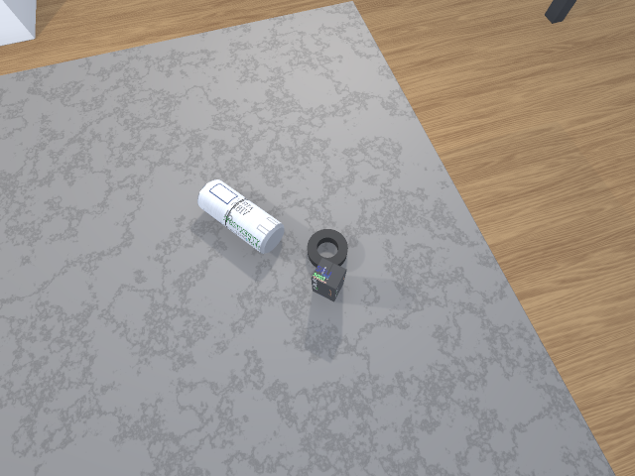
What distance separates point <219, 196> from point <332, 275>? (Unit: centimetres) 20.6 cm
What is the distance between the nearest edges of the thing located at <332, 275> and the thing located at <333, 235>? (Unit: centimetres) 0.5 cm
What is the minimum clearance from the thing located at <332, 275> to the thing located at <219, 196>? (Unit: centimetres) 8.1 cm
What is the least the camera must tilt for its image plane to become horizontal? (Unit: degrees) 23°
